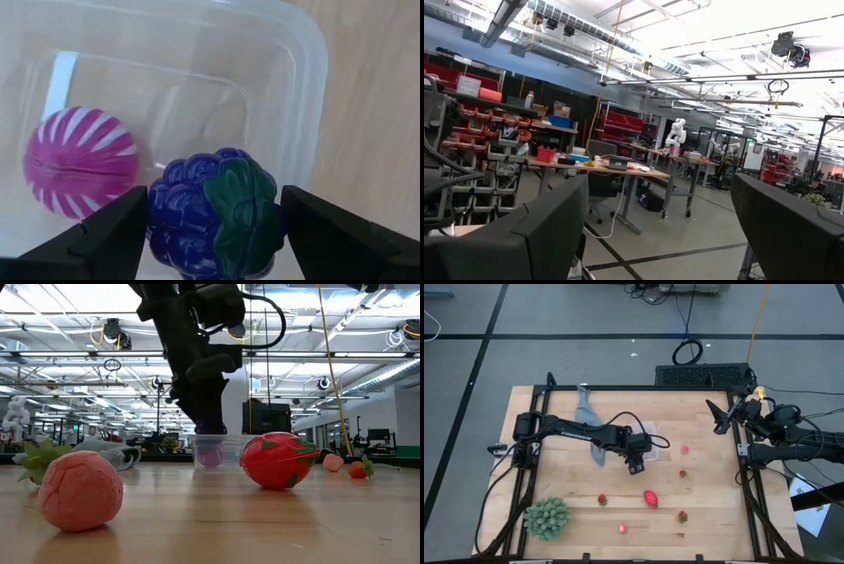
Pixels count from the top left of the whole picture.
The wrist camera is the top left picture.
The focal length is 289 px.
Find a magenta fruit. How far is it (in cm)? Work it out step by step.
Position in the image: (81, 164)
Edge pixels: (32, 190), (125, 129)
Size in pixels = sqrt((125 - 32)^2 + (190 - 129)^2) = 111 px
True size: about 5.6 cm
Distance = focal length * true size / size in pixels = 289 * 5.6 / 111 = 14.6 cm
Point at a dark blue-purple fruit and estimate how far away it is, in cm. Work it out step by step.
Position in the image: (214, 220)
Edge pixels: (147, 237), (280, 209)
Size in pixels = sqrt((280 - 147)^2 + (237 - 209)^2) = 136 px
True size: about 4.6 cm
Distance = focal length * true size / size in pixels = 289 * 4.6 / 136 = 9.8 cm
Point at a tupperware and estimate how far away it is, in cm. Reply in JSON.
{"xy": [295, 94], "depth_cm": 16.6}
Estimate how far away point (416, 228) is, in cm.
15.9
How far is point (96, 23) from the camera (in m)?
0.174
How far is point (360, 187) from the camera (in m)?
0.162
